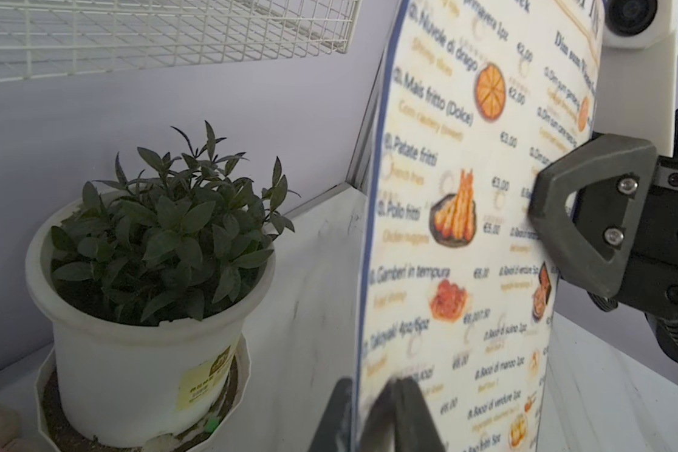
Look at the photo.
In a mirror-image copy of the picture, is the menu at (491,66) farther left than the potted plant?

yes

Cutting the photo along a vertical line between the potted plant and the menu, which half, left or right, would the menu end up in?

right

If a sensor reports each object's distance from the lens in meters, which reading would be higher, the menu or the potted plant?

the potted plant

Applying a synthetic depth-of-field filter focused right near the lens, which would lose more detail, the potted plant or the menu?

the potted plant

